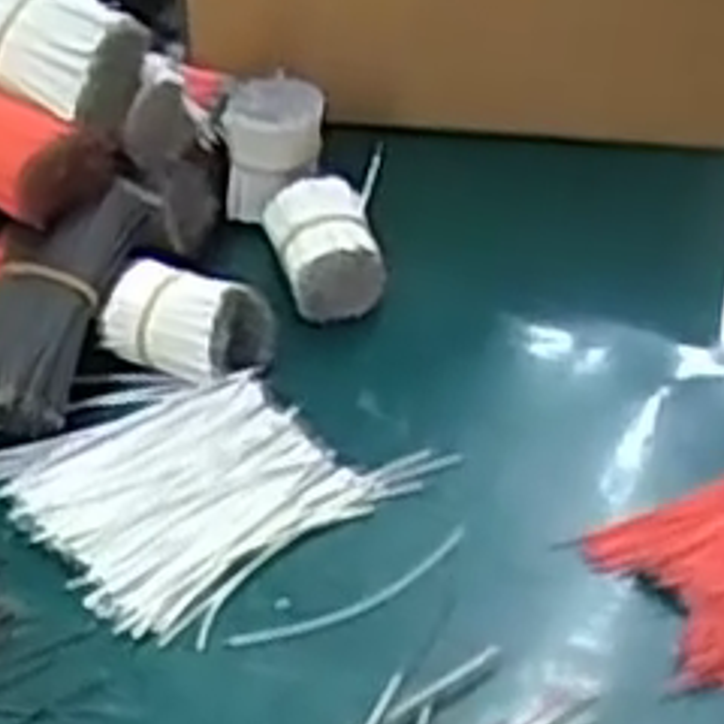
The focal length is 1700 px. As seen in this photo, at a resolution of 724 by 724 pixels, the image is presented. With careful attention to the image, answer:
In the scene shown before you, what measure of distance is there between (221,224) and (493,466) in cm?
14.7

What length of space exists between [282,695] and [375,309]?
0.532 ft

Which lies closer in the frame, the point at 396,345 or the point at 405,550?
the point at 405,550

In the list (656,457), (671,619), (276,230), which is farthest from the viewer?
(276,230)

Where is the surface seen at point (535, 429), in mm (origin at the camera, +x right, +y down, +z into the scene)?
(54, 21, 538)

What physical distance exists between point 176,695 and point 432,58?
0.289m

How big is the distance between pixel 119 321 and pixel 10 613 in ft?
0.372

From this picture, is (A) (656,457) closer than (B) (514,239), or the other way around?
(A) (656,457)

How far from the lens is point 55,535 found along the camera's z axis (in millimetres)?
490

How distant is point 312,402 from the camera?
532 mm

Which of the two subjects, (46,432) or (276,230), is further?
(276,230)

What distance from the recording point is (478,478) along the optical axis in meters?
0.517

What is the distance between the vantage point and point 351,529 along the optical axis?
1.635 feet

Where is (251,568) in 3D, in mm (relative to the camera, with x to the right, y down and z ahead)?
(-31, 59, 481)

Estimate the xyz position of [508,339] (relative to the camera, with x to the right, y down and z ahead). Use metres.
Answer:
(0.048, -0.007, 0.575)

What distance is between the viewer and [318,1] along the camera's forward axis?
2.049 feet

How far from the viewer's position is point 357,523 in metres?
0.499

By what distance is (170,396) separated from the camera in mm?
531

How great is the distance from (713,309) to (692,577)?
0.500 feet

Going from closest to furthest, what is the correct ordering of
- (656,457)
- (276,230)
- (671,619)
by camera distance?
(671,619)
(656,457)
(276,230)

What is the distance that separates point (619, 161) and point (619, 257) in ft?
0.164

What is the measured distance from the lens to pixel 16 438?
52.8 centimetres

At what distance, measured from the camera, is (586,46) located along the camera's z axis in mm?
624
